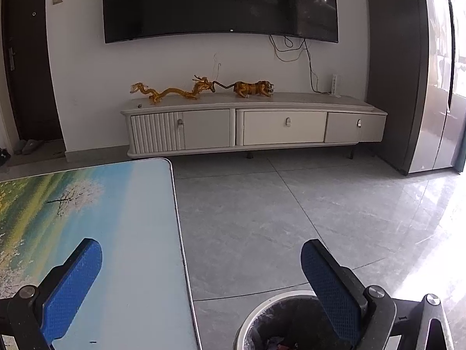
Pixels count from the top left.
1. How far back from the lens is the bin at (273,317) (cm)?
The bin at (273,317) is at a depth of 41.7 centimeters.
2. Would the white TV stand at (221,120) make it through a 22 centimeters-wide passage? Return a boolean.
False
3. Give me the depth of the white TV stand at (221,120). Give it in cm.
From the viewpoint of this photo, the white TV stand at (221,120) is 131.2 centimeters away.
